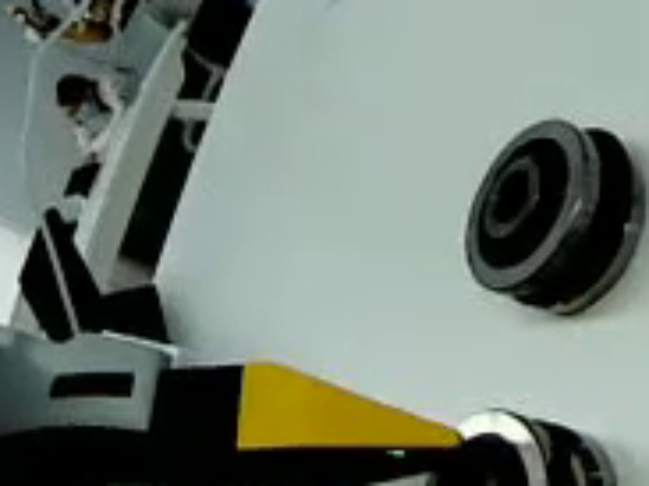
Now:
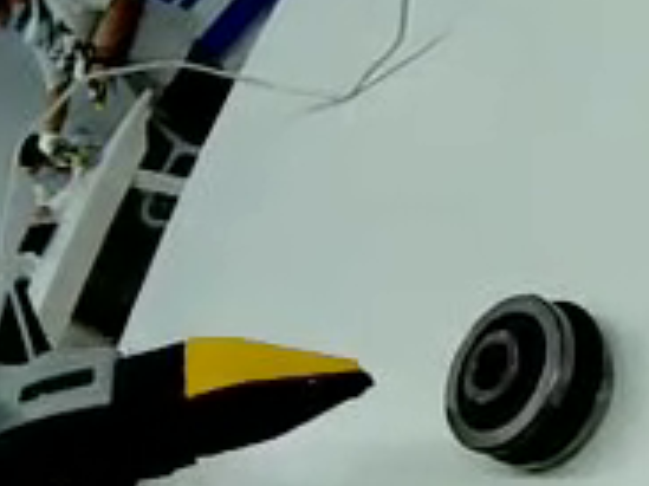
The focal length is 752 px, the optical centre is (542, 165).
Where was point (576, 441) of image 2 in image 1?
[607, 276]
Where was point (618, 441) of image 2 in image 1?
out of view
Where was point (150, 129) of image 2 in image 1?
[186, 58]
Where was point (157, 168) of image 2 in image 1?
[196, 96]
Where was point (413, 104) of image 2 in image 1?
out of view
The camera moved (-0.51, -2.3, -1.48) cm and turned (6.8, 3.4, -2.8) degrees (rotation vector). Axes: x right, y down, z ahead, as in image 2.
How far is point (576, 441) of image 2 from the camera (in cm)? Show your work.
Match in image 1: (607, 276)
Lens distortion: too large to triangulate
Depth by eye ~ 17.2 cm
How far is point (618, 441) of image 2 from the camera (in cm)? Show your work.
Match in image 1: out of view, so can't triangulate
Depth by eye ~ 16.6 cm
